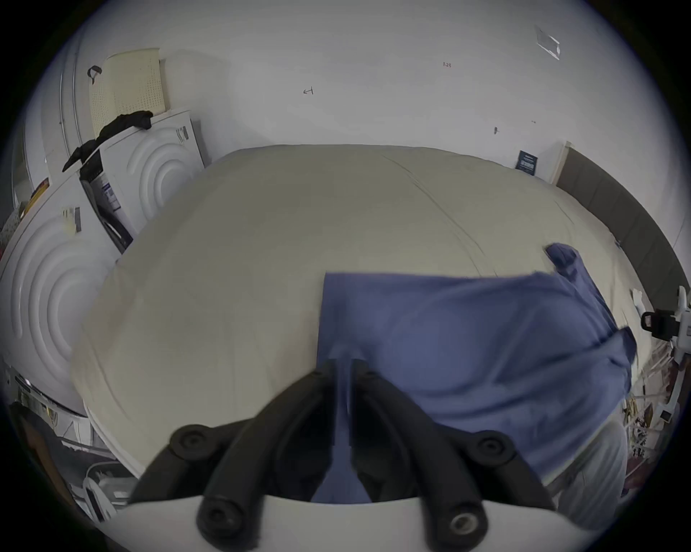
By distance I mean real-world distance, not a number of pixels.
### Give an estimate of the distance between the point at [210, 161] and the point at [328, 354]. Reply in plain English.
It comes to 128.3 centimetres.

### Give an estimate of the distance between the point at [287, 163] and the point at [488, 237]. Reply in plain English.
It comes to 61.6 centimetres.

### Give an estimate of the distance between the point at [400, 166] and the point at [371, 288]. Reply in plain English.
It comes to 49.1 centimetres.

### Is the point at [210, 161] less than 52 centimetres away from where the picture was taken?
No

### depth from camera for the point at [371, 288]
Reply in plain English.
About 26.0 centimetres.

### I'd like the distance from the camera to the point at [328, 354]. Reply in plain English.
About 20.8 centimetres from the camera.

